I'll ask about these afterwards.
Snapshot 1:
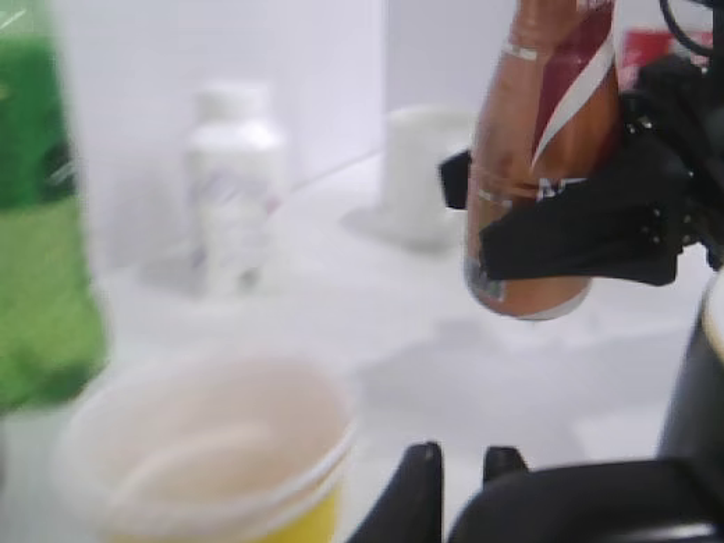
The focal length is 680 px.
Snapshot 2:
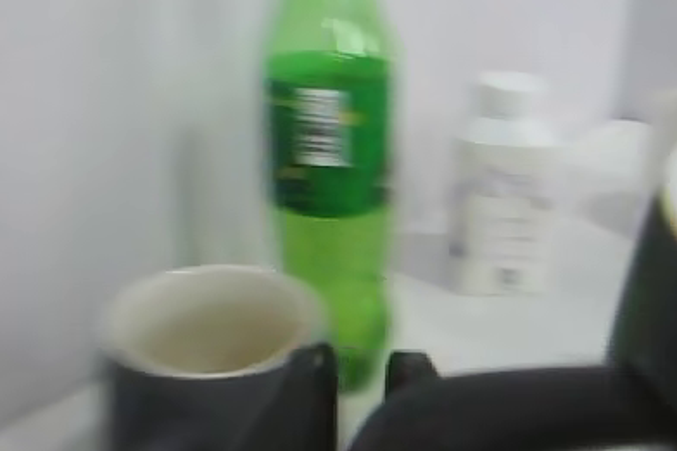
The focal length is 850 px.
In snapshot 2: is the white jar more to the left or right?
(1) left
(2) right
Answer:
(2) right
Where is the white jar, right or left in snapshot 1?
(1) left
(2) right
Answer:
(1) left
